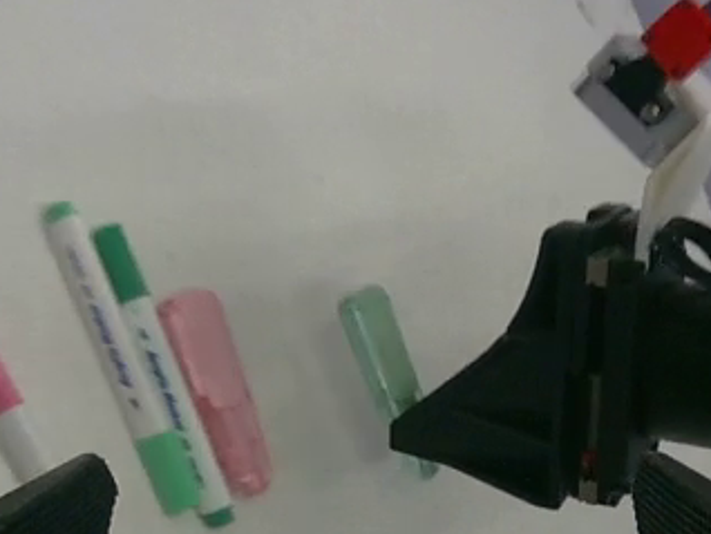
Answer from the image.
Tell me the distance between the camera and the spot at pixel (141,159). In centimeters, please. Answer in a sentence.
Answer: As far as I can tell, the spot at pixel (141,159) is 37.1 cm from the camera.
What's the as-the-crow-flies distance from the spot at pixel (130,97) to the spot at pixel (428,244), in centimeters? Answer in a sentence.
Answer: Taking depth into account, the spot at pixel (130,97) and the spot at pixel (428,244) are 17.5 cm apart.
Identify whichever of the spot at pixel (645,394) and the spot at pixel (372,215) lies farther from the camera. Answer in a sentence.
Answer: Of the two, the spot at pixel (645,394) and the spot at pixel (372,215), the farther is the spot at pixel (372,215).
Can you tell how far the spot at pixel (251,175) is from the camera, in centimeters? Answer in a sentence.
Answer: The distance between the lens and the spot at pixel (251,175) is 40.7 cm.
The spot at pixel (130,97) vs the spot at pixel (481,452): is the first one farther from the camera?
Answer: Yep
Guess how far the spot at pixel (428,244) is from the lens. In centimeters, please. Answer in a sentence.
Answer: From the lens, the spot at pixel (428,244) is about 47.6 cm away.
